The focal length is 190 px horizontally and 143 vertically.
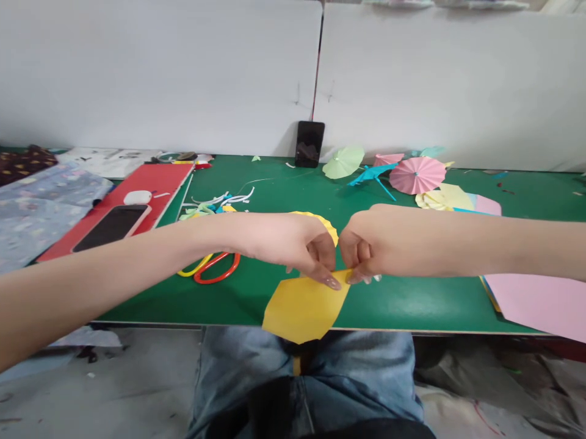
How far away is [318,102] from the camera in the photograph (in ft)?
1.566

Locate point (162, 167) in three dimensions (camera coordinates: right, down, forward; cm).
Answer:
(-38.3, -20.2, 58.1)

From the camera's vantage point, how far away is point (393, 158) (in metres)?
0.516

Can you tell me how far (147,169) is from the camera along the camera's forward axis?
57.8cm

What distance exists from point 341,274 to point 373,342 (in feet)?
1.106

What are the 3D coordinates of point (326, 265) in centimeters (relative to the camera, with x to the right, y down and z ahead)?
(3.1, 5.6, 17.6)

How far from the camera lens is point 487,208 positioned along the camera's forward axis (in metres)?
0.469

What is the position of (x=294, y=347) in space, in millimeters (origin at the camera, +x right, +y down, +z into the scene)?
(4, 372, 424)

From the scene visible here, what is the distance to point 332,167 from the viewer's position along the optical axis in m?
0.547

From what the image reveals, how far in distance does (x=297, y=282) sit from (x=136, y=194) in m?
0.473

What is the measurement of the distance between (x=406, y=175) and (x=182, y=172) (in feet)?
2.018

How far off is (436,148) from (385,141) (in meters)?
0.149

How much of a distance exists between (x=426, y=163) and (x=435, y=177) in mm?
53

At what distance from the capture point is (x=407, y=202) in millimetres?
491

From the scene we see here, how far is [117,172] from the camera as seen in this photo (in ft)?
1.861

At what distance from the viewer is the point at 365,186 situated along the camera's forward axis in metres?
0.552

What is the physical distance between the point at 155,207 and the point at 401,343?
63.2cm

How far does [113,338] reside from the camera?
0.724 meters
